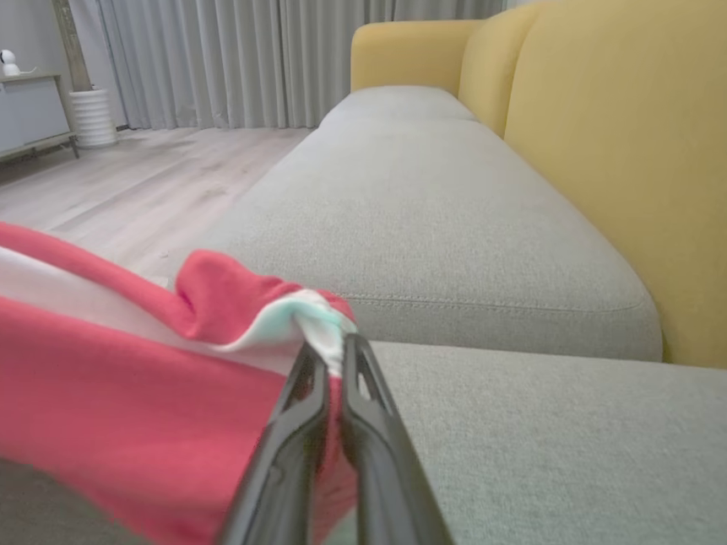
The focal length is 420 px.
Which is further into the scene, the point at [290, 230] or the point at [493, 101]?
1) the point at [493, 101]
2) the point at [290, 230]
1
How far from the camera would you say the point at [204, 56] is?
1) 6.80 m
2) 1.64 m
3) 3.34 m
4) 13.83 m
3
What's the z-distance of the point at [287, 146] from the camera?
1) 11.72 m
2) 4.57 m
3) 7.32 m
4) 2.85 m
4
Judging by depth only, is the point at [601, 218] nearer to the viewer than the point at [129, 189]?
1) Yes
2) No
1
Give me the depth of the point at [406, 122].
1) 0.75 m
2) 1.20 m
2
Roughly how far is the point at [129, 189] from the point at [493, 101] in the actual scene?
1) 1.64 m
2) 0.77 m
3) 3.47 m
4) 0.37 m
1
